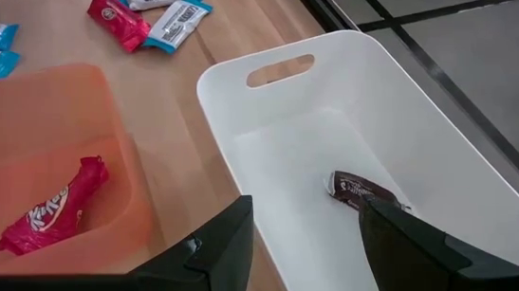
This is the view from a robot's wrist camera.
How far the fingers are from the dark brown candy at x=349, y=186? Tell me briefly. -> The dark brown candy at x=349, y=186 is 12.7 cm away.
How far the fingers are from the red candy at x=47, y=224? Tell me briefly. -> The red candy at x=47, y=224 is 18.4 cm away.
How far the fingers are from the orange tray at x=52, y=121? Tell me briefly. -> The orange tray is 22.5 cm away.
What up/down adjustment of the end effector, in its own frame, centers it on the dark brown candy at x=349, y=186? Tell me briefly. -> It's 4.5 cm down.
